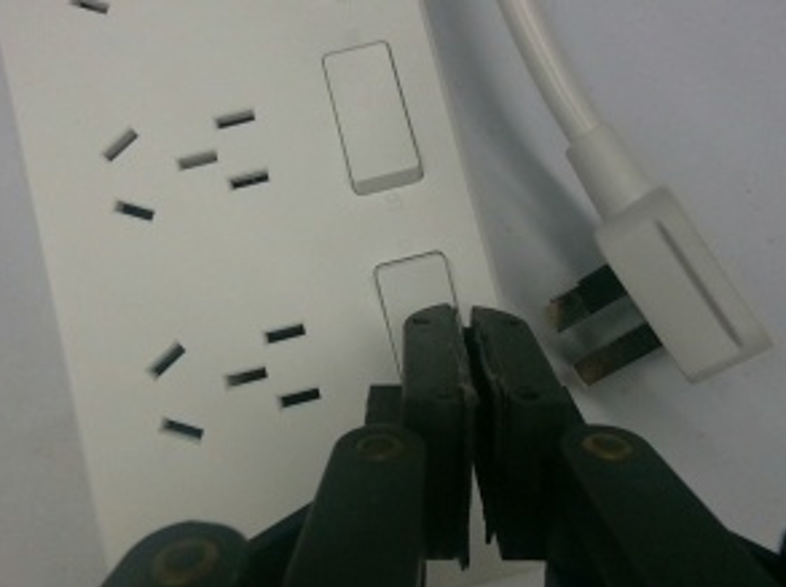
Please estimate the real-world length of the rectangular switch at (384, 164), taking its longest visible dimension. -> It comes to about 2.9 cm.
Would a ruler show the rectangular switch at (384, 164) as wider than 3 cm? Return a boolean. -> false
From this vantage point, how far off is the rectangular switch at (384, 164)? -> Roughly 11.3 cm.
